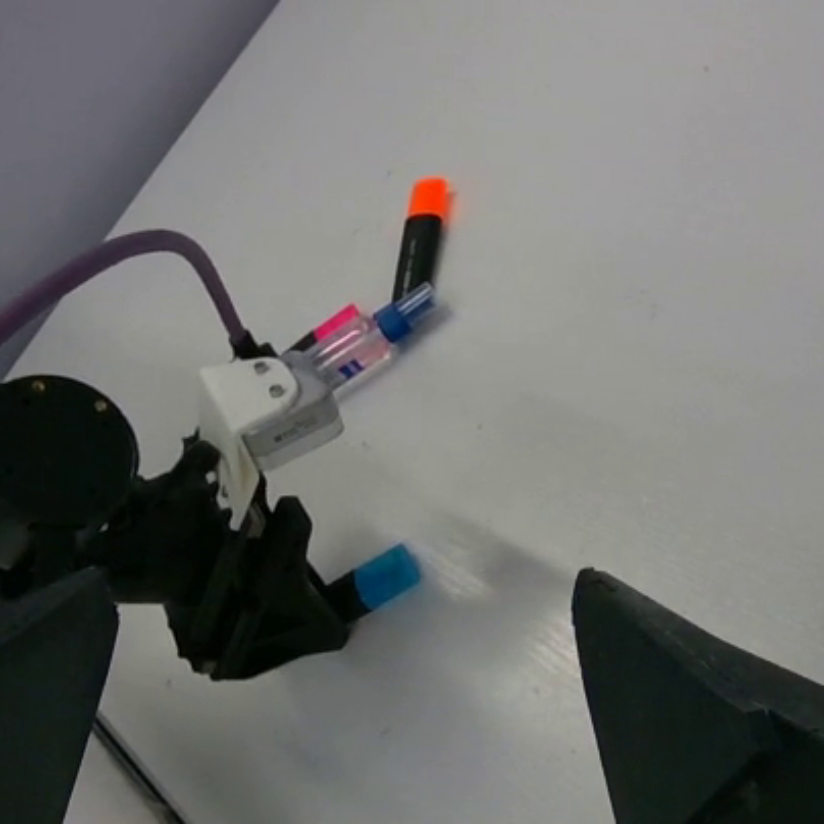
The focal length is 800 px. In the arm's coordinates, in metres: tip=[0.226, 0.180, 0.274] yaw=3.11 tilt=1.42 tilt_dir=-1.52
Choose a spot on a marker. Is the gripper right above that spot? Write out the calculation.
Marker: at (429, 202)
Going straight down, the gripper lands at: (658, 791)
Offset right in the picture: about -0.081 m
Offset up in the picture: about 0.381 m
Picture right, in the arm's axes = (cos(yaw), sin(yaw)) = (cos(3.11), sin(3.11)) = (-1.000, 0.032)
Picture up, in the arm's axes = (-sin(yaw), cos(yaw)) = (-0.032, -1.000)
Move = offset right * picture right + offset up * picture up = -0.081 * (-1.000, 0.032) + 0.381 * (-0.032, -1.000) = (0.069, -0.384) m
Target = tip + move = (0.226, 0.180) + (0.069, -0.384) = (0.295, -0.204) m
Length of the move = sqrt(0.069^2 + (-0.384)^2) = 0.390 m
Lined up (within 0.02 m)? 0.390 >= 0.02, so no
